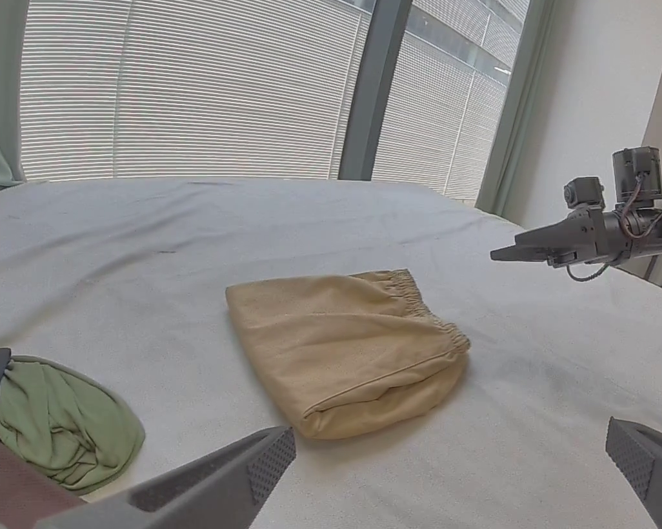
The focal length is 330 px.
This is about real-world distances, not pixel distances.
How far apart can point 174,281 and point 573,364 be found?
1.945 feet

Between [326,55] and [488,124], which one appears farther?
[488,124]

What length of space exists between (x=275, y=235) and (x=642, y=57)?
6.897ft

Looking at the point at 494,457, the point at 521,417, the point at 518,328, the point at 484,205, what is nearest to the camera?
the point at 494,457

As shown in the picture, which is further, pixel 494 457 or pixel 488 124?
pixel 488 124

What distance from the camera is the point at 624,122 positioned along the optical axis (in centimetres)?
127.3

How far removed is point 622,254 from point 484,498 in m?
0.277

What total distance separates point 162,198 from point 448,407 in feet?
2.712

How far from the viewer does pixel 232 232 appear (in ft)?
2.306

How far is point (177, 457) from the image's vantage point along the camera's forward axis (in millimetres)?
255

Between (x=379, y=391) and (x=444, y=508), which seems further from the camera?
(x=379, y=391)

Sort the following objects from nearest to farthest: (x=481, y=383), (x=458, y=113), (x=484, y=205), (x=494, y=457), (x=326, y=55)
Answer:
(x=494, y=457) < (x=481, y=383) < (x=326, y=55) < (x=458, y=113) < (x=484, y=205)

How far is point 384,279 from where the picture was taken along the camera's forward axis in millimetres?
474

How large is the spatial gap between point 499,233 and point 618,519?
37.30 inches

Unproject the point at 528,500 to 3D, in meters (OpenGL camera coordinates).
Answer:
(0.154, -0.210, -0.216)

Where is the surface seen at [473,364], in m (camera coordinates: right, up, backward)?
(0.175, -0.130, -0.388)

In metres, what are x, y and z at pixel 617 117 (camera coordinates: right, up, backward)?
(1.528, 0.863, -1.296)

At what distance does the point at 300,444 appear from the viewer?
0.908 feet

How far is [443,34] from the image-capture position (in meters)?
1.398

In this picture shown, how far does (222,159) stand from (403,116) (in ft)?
2.785

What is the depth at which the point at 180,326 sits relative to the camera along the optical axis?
15.97 inches

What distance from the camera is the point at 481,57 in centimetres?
155.2

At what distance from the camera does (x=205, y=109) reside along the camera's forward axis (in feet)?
3.838
